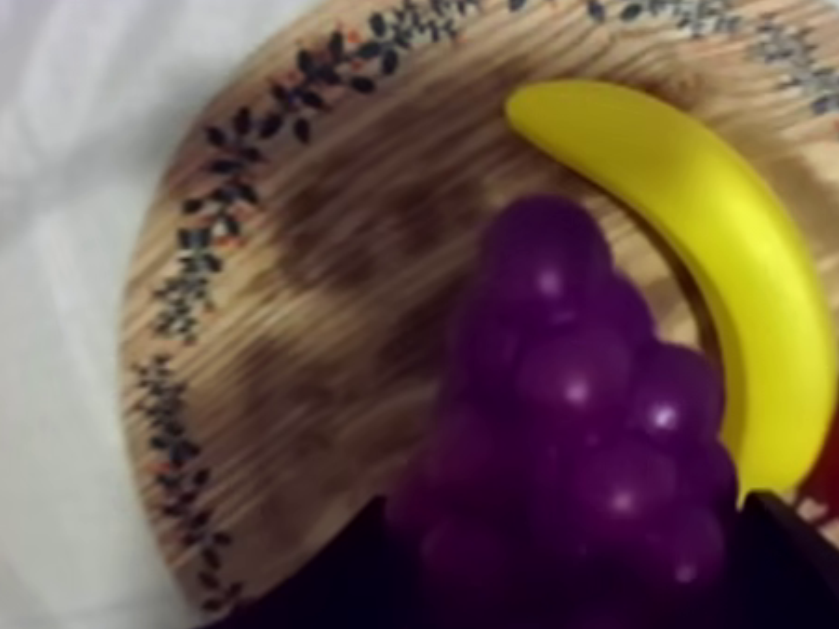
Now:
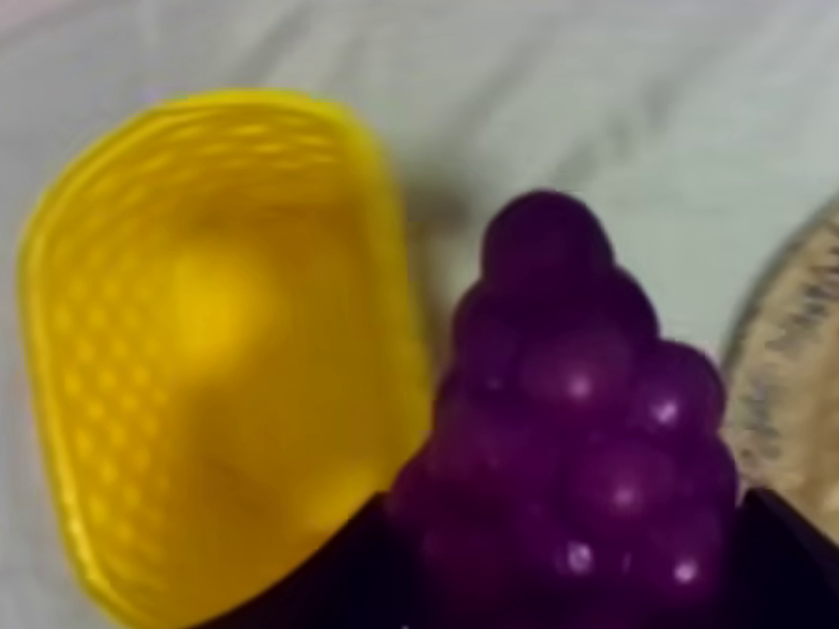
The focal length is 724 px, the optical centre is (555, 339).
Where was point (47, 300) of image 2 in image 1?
out of view
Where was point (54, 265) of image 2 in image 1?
out of view
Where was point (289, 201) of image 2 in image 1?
out of view
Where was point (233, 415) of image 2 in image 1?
out of view
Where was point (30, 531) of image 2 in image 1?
out of view
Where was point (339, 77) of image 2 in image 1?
out of view
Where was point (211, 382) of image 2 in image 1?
out of view
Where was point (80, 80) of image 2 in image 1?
out of view
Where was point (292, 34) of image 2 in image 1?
out of view
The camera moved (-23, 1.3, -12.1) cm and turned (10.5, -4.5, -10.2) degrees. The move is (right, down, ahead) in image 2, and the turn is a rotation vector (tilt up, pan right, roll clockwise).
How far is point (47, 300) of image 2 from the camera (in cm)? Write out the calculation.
In image 1: out of view, so can't triangulate
Estimated depth ~ 26.5 cm
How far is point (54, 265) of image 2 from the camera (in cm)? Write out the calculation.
In image 1: out of view, so can't triangulate
Estimated depth ~ 26.8 cm
